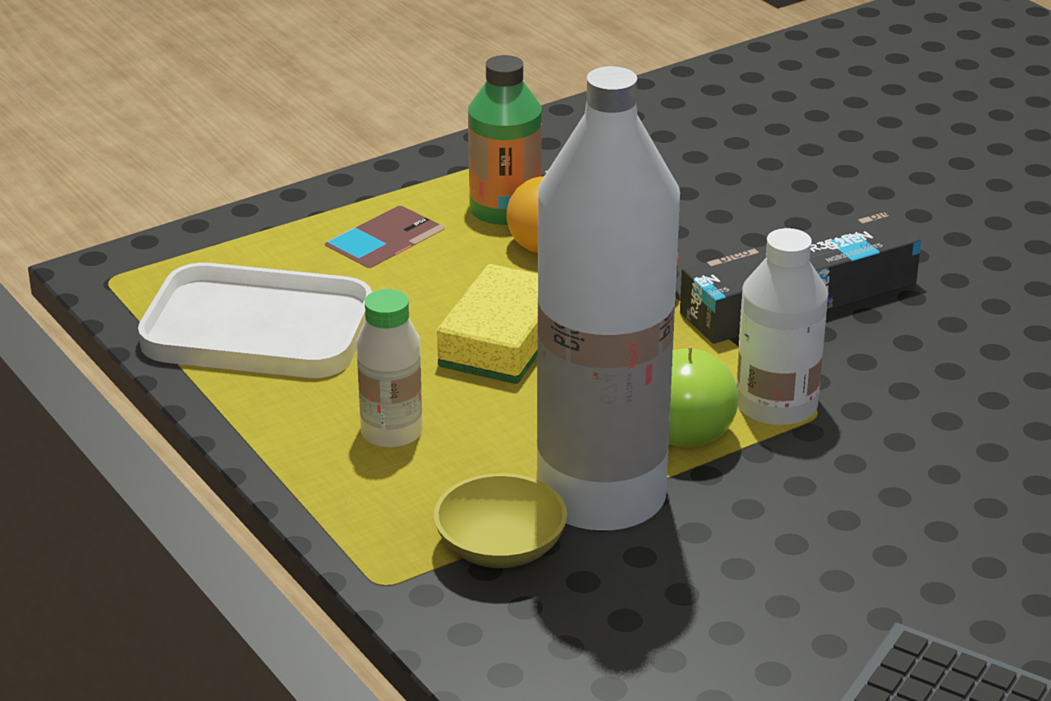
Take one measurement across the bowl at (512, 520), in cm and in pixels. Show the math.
Actual span: about 8.5 cm
Edges: (435, 520), (565, 520)
Apparent span = 565 - 435 = 130 px
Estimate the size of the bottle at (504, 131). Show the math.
Actual span: about 13.8 cm
Edges: (504, 55), (504, 224)
Apparent span = 224 - 55 = 169 px
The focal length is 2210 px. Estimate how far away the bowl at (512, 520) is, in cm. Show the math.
Distance = focal length * actual span / apparent span = 2210 * 8.5 / 130 = 144.5 cm
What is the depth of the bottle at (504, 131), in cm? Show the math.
Distance = focal length * actual span / apparent span = 2210 * 13.8 / 169 = 180.5 cm
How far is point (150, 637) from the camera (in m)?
0.748
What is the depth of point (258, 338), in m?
1.647
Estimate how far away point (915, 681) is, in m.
1.315
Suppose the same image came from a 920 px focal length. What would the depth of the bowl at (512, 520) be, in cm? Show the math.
Distance = focal length * actual span / apparent span = 920 * 8.5 / 130 = 60.2 cm
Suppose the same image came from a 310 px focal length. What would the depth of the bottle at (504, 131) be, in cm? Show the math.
Distance = focal length * actual span / apparent span = 310 * 13.8 / 169 = 25.3 cm
